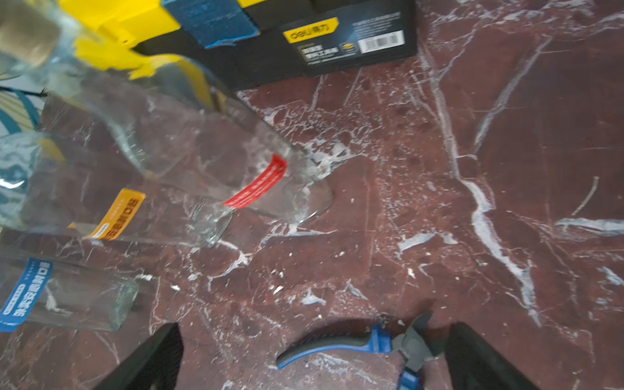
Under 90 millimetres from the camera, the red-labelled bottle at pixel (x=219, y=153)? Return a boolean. False
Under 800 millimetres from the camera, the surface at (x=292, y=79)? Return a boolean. True
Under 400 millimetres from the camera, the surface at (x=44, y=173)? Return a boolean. True
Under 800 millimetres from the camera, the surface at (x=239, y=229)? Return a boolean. True
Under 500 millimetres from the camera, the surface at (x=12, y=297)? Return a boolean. True
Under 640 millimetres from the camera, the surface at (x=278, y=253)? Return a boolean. True
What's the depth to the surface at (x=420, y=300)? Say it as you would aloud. Two hundred fifty-five millimetres.
